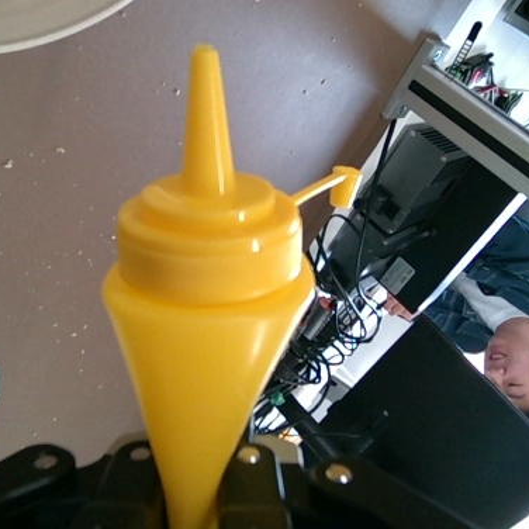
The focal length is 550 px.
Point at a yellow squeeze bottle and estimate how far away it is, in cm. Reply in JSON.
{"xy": [207, 287], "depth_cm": 9.6}
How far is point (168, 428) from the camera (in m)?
0.103
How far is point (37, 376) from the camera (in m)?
0.413
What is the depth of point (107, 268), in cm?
38.0
